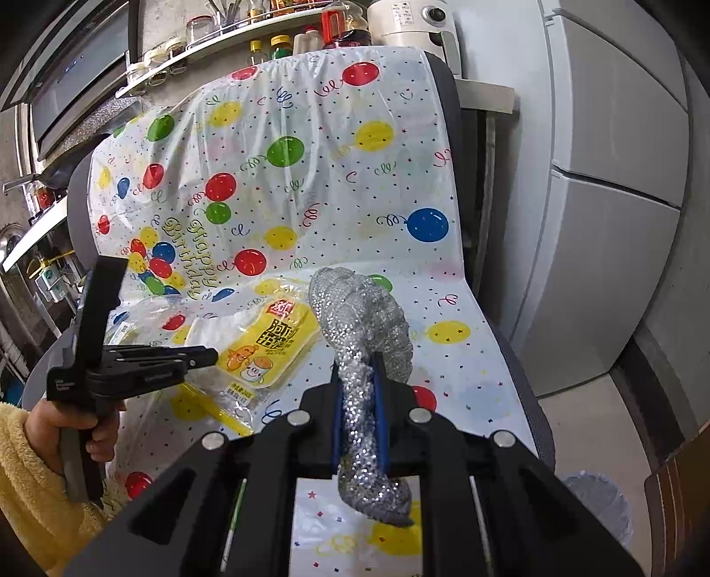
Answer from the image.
Does the camera see pixel (585, 341) at a greater distance than the birthday-balloon sheet at (310, 187)? (yes/no)
Yes.

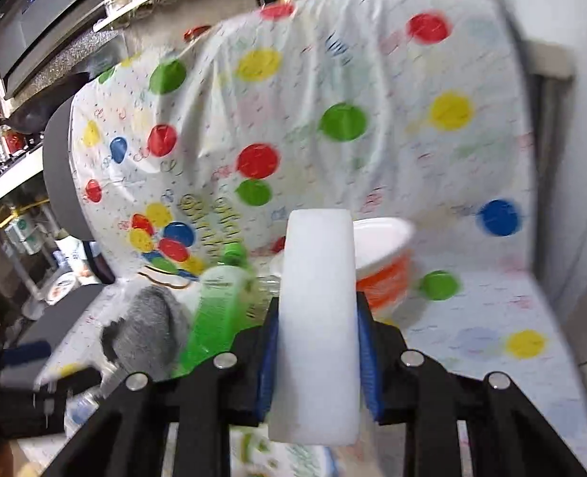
Does the camera see the white foam block at (318, 323) at a greater distance than pixel (306, 25)? (yes/no)
No.

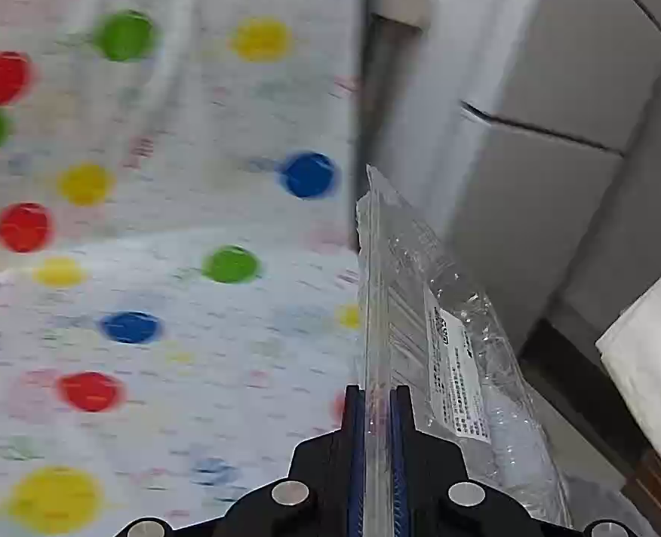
Does the camera see pixel (529, 77) at a greater distance than the white balloon-print plastic sheet at (69, 226)? (yes/no)
Yes.

